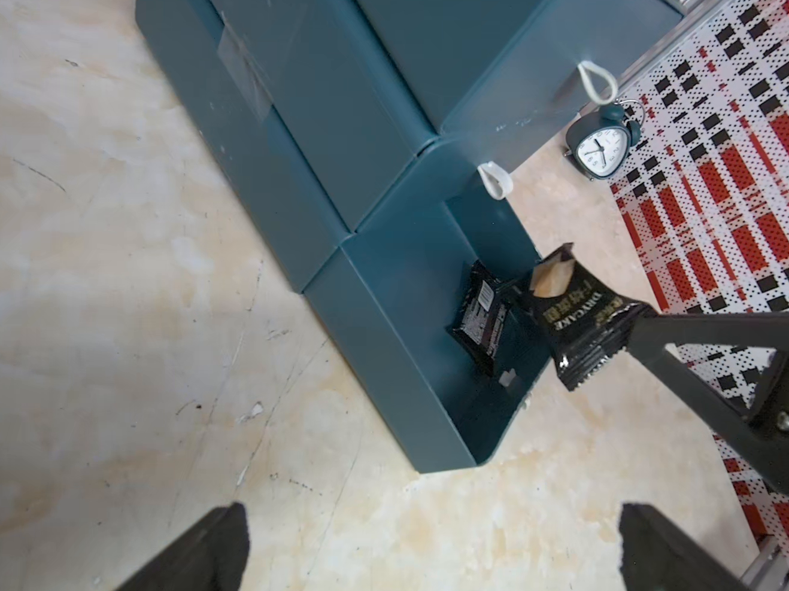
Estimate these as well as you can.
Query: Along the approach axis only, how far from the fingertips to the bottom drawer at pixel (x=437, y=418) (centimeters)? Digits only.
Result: 11.5
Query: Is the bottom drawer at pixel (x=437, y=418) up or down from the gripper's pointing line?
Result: down
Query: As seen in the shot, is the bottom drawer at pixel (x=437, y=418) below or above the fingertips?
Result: above
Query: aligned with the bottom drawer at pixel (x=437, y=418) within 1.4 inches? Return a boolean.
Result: false
